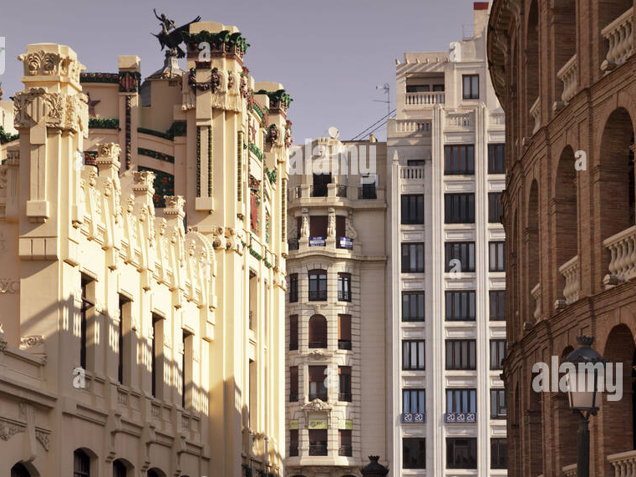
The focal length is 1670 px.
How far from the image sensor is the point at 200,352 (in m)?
54.7

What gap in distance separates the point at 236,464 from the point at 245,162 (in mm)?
11318

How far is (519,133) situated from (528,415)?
6668 mm

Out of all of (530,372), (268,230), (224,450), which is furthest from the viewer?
(268,230)

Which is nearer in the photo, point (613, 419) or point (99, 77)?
point (613, 419)

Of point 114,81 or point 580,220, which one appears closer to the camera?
point 580,220

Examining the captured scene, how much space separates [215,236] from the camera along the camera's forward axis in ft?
189

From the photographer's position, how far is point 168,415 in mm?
49135

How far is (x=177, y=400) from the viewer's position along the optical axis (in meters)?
50.9

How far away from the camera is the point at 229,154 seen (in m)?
58.9

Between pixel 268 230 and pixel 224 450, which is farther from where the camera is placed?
pixel 268 230

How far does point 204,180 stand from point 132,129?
4.53 metres

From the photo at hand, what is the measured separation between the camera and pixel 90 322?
133 ft

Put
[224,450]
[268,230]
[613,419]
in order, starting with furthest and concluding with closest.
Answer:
[268,230]
[224,450]
[613,419]

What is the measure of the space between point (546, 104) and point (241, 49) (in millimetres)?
27138

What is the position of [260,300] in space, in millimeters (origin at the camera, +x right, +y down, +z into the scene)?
(-2237, 2398, 64903)

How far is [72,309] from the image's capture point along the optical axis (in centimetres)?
3812

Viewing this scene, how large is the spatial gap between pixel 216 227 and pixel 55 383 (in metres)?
21.4

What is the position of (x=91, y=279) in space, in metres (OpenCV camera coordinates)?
(-5.51, 0.99, 40.70)

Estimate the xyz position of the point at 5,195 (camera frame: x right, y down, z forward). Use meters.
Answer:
(-7.07, -0.98, 37.82)

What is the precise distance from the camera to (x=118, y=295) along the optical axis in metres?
43.3

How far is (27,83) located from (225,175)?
20.3 meters

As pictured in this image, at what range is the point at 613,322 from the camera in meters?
29.9
